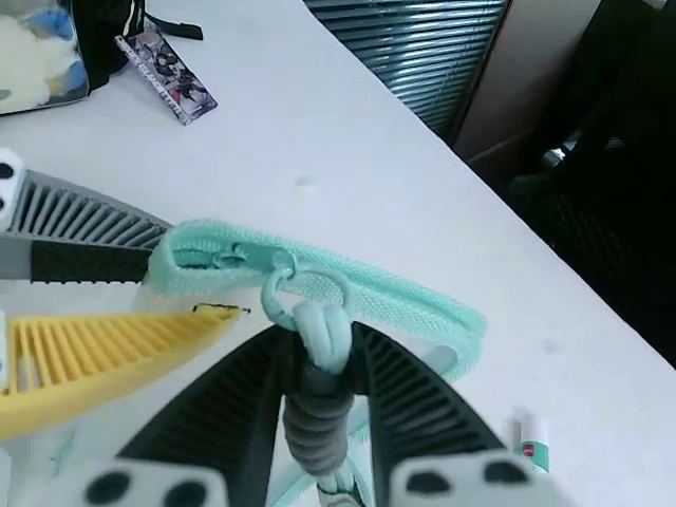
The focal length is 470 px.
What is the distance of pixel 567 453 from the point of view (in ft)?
1.258

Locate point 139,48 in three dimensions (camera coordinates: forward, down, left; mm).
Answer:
(474, -204, 207)

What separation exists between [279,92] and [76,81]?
0.690 feet

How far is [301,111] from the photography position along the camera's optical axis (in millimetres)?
551

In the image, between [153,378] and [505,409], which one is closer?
[153,378]

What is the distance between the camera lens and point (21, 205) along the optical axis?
132mm

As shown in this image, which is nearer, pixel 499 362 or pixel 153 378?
pixel 153 378

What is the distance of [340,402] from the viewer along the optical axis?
12.5 cm

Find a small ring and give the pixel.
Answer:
[277,288]

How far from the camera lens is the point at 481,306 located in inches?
17.74

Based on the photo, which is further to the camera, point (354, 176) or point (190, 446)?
point (354, 176)

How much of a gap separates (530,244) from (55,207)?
0.477m

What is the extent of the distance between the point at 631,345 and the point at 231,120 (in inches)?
18.35

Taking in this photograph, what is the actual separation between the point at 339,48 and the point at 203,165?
0.307 meters

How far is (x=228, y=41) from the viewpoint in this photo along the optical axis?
0.592 metres

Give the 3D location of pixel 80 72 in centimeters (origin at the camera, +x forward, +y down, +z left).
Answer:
(43.6, -16.6, 24.4)

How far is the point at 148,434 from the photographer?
86 mm

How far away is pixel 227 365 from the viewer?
4.29 inches
